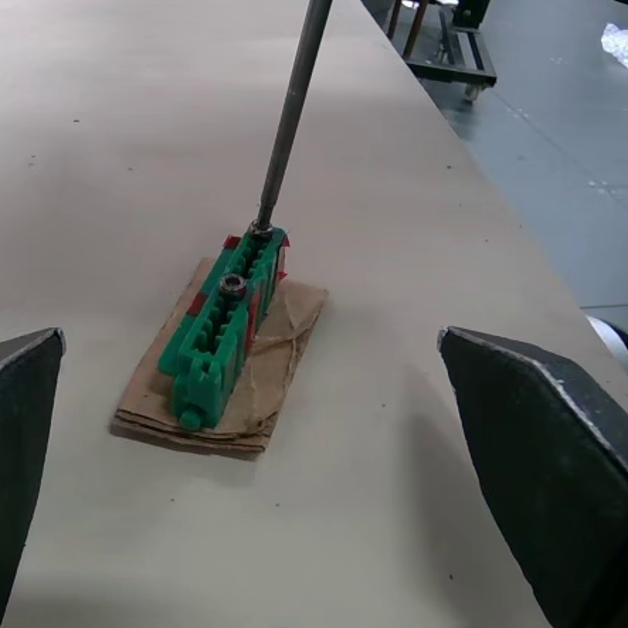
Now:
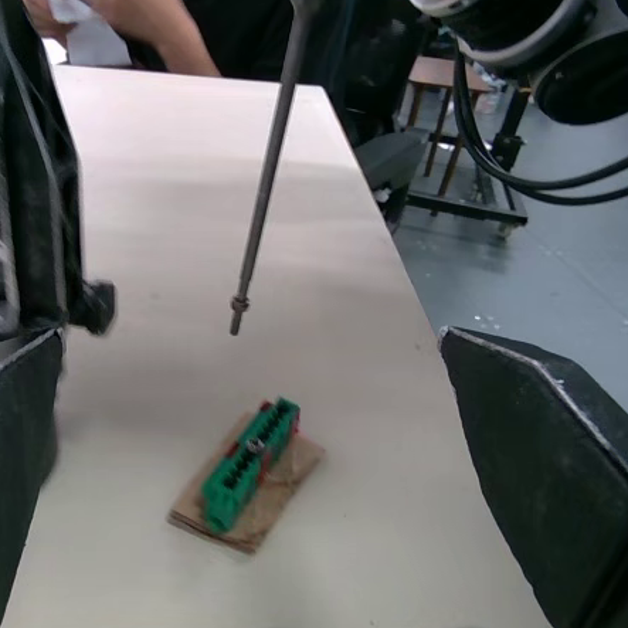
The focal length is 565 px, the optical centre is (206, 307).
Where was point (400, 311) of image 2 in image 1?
[418, 118]
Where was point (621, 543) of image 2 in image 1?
on the gripper
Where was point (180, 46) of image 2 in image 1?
out of view
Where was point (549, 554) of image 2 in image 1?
on the gripper
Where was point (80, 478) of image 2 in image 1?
out of view
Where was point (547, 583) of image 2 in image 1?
on the gripper
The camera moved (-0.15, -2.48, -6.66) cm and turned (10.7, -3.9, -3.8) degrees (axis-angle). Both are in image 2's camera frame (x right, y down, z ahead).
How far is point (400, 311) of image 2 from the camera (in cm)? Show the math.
Match in image 1: (418, 118)
Lens distortion: small
Without the rotation = (418, 118) rotated by (-10.7, 3.9, 3.8) degrees = (462, 241)
Shift in y = 241 - 311 = -70 px
Pixels from centre = 241 - 307 = -66 px
Depth = (focal length · move down - pixels from centre · move ahead) / shift = (565 · (-2.48) - (-66) · (-6.66)) / (-70) = (-1401.2 - 439.56) / (-70) = -1840.76 / (-70) = 26.3 cm
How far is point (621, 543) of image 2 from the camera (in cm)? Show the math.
Match in image 1: it moves with the camera, so can't triangulate
Estimated depth ≈ 5.9 cm
